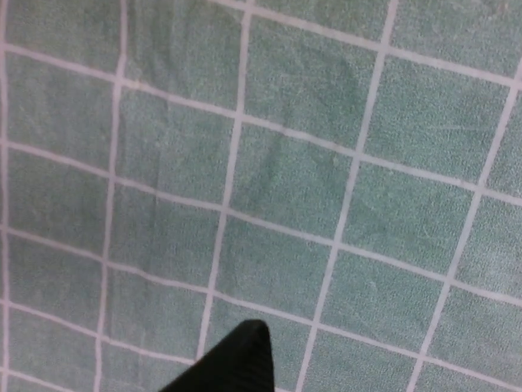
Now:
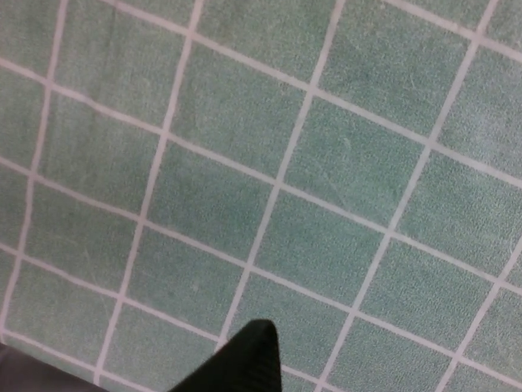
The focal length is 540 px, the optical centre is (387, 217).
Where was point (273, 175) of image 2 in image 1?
[312, 316]
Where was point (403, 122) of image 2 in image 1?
[422, 263]
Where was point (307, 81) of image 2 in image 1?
[332, 236]
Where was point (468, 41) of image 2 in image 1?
[472, 192]
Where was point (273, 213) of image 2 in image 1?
[315, 348]
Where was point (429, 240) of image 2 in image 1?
[460, 361]
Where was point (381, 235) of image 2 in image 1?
[415, 359]
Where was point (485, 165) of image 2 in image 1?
[503, 294]
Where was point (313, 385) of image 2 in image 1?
out of view
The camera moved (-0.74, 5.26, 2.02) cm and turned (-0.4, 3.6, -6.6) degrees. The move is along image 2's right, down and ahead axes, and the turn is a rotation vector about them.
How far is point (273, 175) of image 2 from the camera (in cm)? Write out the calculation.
Same point in image 1: (312, 316)
Lens distortion: small
Without the rotation = (312, 316) rotated by (0.4, -3.6, 6.6) degrees = (266, 302)
Disparity in y = 302 − 175 = 127 px
Pixels from centre = 302 − 217 = 85 px
Depth = (focal length × move down − pixels from centre × move ahead) ÷ disparity = (540 × 5.26 − 85 × 2.02) ÷ 127 = (2840.4 − 171.7) ÷ 127 = 2668.7 ÷ 127 = 21.0 cm
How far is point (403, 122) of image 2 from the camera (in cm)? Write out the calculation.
Same point in image 1: (422, 263)
Lens distortion: small
Without the rotation = (422, 263) rotated by (0.4, -3.6, 6.6) degrees = (383, 261)
Disparity in y = 261 − 122 = 139 px
Pixels from centre = 261 − 217 = 44 px
Depth = (focal length × move down − pixels from centre × move ahead) ÷ disparity = (540 × 5.26 − 44 × 2.02) ÷ 139 = (2840.4 − 88.88) ÷ 139 = 2751.52 ÷ 139 = 19.8 cm
